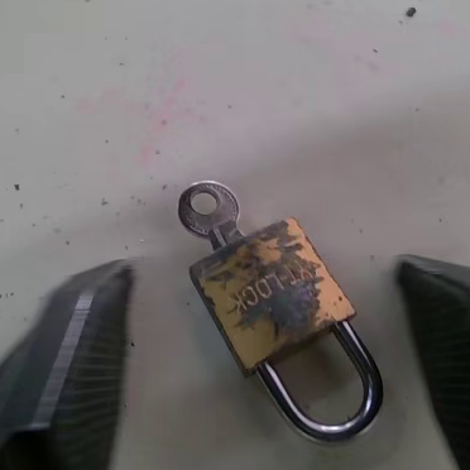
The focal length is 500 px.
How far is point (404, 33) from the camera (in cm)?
13.2
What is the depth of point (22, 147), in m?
0.119
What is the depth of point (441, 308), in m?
0.084
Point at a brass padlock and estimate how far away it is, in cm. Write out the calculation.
Location: (267, 287)
Edges: (209, 182), (352, 435)
Apparent size = sqrt((352 - 209)^2 + (435 - 182)^2) = 291 px
Real size ≈ 6.0 cm
Depth = focal length * real size / apparent size = 500 * 6.0 / 291 = 10.3 cm
